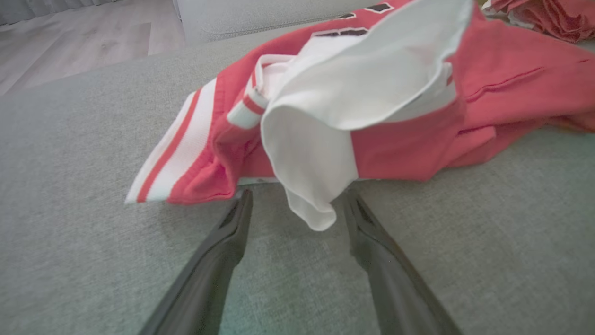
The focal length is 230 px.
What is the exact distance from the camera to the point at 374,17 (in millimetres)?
183

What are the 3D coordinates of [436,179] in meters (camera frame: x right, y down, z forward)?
(0.080, 0.007, 0.132)

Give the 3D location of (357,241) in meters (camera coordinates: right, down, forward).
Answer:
(0.021, 0.026, 0.080)

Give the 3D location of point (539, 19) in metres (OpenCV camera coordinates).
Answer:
(0.323, -0.199, 0.294)

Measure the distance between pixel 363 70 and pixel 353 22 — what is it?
12.8 cm

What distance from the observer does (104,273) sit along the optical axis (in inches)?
3.90

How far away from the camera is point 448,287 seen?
98 millimetres

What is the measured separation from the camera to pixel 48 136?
6.54 inches

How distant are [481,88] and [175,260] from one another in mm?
205

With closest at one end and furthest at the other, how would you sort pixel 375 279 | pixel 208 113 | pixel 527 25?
pixel 375 279 → pixel 208 113 → pixel 527 25

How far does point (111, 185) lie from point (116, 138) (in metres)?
0.045

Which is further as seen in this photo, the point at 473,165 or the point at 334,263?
the point at 473,165

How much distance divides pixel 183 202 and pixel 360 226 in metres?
0.073

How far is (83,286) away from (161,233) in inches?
1.49

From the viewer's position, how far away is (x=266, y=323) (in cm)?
8.9

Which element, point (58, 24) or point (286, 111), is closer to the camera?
point (286, 111)

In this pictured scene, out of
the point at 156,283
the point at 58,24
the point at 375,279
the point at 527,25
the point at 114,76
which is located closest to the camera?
the point at 375,279

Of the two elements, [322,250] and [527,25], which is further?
[527,25]

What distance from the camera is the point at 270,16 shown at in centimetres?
49.7

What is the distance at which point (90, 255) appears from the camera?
0.104 metres

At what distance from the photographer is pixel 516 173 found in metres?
0.136

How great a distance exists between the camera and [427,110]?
0.352 feet

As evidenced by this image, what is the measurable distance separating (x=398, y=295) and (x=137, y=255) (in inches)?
4.41
